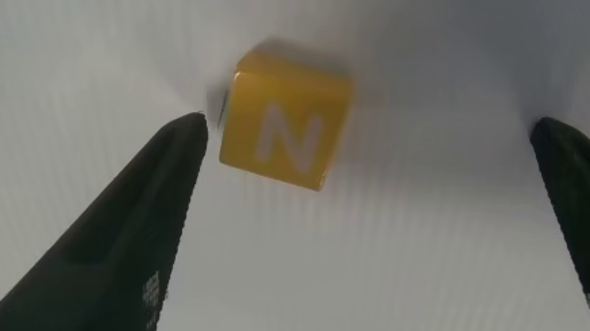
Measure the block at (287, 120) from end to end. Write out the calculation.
Actual span ~ 3.0 cm
Endpoints: (227, 103), (340, 136)
Span in pixels = sqrt((340 - 227)**2 + (136 - 103)**2) = 118 px
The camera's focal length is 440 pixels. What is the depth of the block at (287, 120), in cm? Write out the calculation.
Depth = focal length * actual span / span in pixels = 440 * 3.0 / 118 = 11.2 cm
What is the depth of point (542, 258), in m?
0.143
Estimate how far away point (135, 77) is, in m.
0.127
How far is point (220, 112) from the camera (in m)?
0.130
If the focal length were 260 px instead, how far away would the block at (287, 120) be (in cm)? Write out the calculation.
Depth = focal length * actual span / span in pixels = 260 * 3.0 / 118 = 6.6 cm
